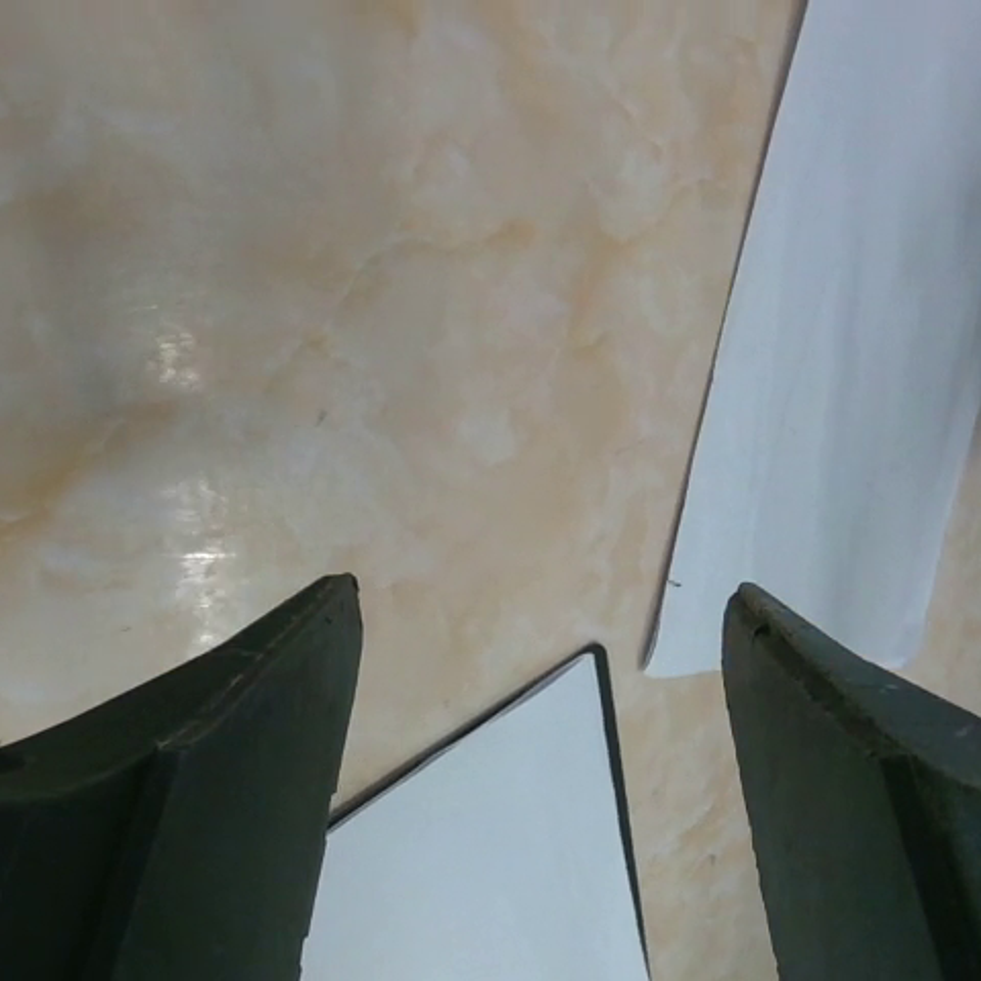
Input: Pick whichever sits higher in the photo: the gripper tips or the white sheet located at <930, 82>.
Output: the white sheet located at <930, 82>
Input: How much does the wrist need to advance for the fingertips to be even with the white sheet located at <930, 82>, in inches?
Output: 10.1 inches
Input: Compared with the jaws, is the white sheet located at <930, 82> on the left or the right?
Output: right
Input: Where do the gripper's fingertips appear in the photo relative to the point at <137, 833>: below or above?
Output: above
